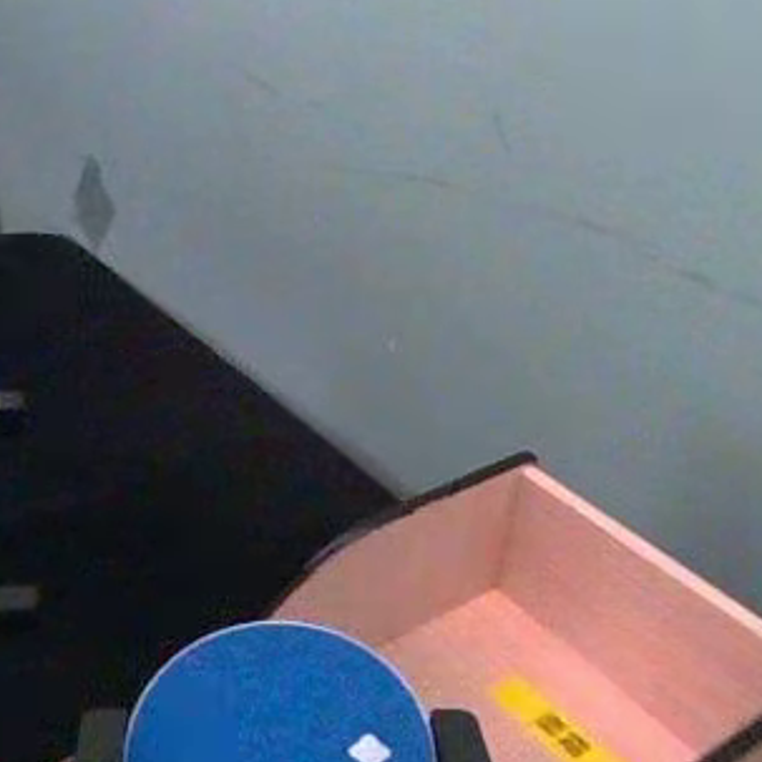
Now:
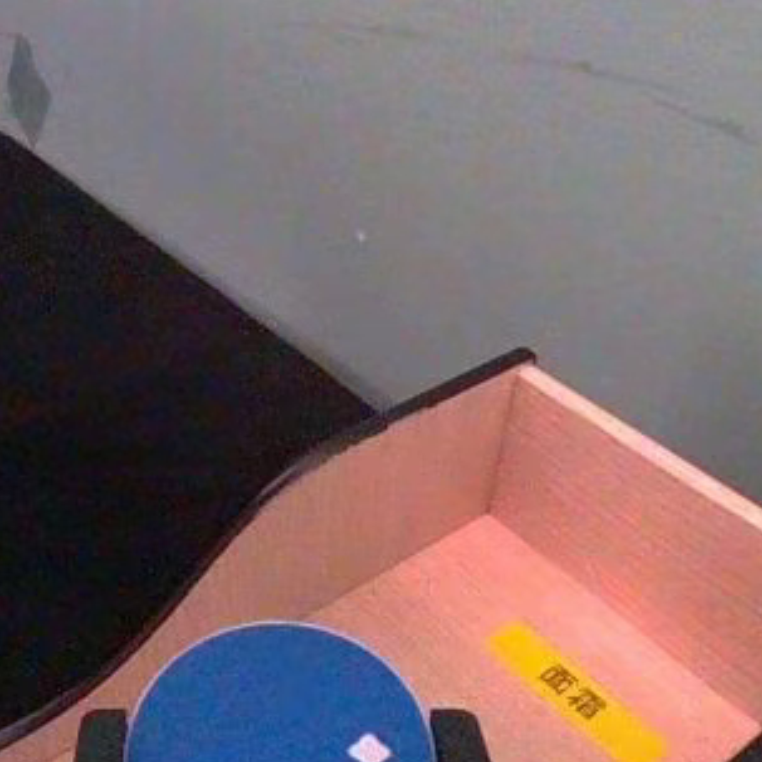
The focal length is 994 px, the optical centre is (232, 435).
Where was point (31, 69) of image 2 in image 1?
[98, 185]
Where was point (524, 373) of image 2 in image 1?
[526, 472]
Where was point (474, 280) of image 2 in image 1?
[490, 391]
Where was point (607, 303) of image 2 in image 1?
[602, 415]
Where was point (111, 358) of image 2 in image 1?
[166, 444]
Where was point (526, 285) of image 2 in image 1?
[535, 397]
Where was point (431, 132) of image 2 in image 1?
[456, 264]
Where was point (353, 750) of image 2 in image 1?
moved
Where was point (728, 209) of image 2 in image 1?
[700, 344]
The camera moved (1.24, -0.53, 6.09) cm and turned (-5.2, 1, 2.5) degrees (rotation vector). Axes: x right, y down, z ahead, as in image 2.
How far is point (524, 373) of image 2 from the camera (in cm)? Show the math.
In image 1: (526, 472)
Lens distortion: small
With the camera's turn undone = (526, 472) rotated by (5.2, -1, -2.5) degrees = (507, 369)
Parallax in x = 507 − 524 = -17 px
Pixels from centre = 507 − 232 = 275 px
Depth = (focal length × move right − pixels from centre × move ahead) ÷ parallax = (994 × 1.24 − 275 × 6.09) ÷ (-17) = (1232.56 − 1674.75) ÷ (-17) = -442.19 ÷ (-17) = 26.0 cm
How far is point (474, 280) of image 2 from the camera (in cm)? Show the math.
In image 1: (490, 391)
Lens distortion: small
With the camera's turn undone = (490, 391) rotated by (5.2, -1, -2.5) degrees = (470, 289)
Parallax in y = 289 − 280 = 9 px, too small to triangulate
Depth by eye ≈ 39.8 cm
